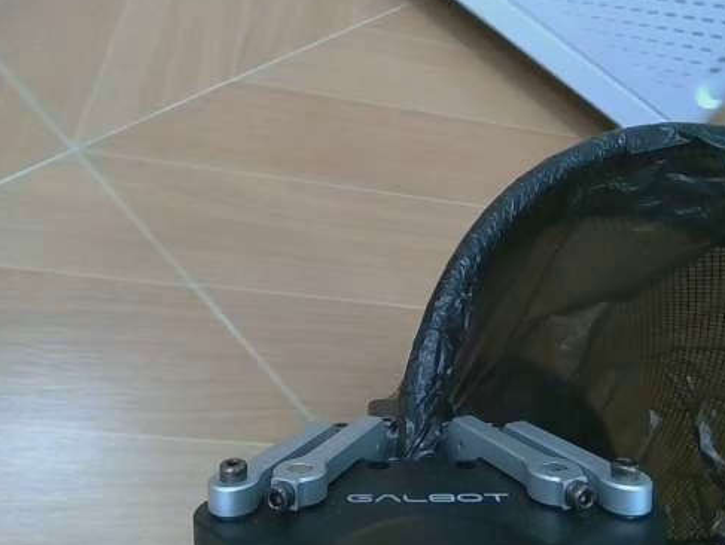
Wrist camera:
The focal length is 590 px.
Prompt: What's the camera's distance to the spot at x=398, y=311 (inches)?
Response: 22.3 in.

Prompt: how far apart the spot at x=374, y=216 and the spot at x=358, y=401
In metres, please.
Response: 0.204 m.

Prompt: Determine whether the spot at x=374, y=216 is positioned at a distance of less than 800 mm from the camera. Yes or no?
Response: Yes.

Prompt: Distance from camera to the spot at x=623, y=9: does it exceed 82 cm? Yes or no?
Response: No.

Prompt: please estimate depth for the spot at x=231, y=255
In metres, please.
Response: 0.566 m.

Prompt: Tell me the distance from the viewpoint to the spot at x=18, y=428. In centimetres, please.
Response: 45.4 cm.

